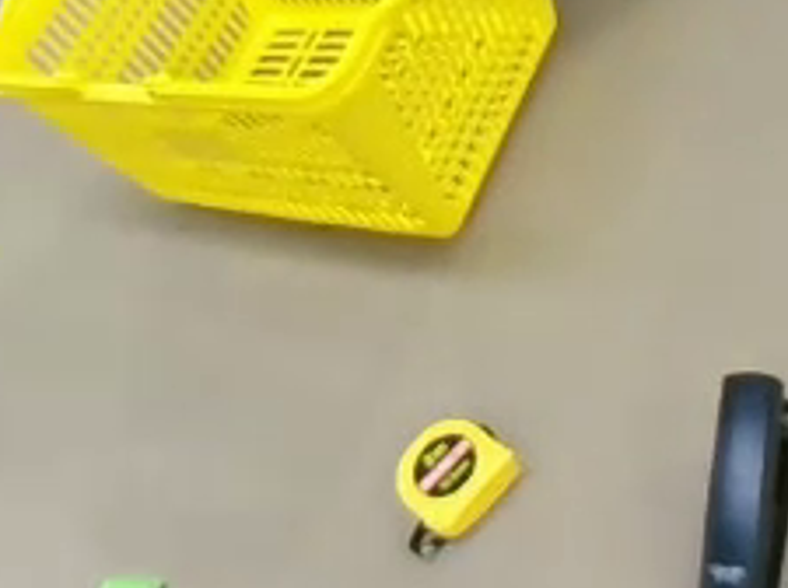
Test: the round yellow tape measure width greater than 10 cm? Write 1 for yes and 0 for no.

0

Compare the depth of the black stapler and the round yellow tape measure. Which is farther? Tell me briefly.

The round yellow tape measure is the farther one.

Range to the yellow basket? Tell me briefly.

Its depth is about 99.9 cm.

